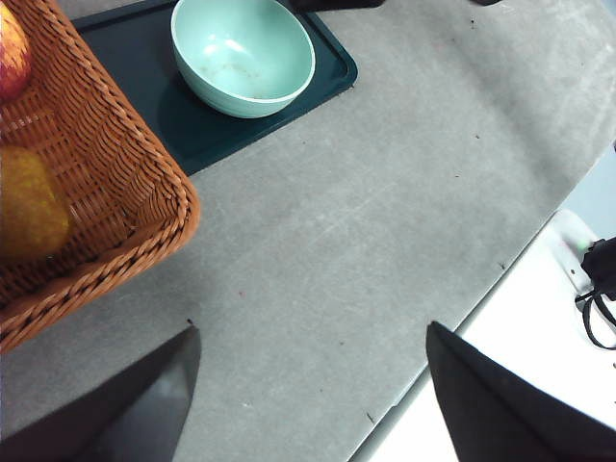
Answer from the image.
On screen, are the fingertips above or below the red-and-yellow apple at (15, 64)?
below
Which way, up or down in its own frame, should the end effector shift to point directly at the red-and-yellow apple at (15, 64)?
up
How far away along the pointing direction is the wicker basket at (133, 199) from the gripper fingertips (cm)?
19.7
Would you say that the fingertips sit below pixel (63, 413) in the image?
no
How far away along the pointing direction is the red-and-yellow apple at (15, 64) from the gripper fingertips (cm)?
18.9
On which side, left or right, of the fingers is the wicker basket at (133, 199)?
left
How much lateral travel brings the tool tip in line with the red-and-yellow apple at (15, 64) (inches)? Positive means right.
-7.4
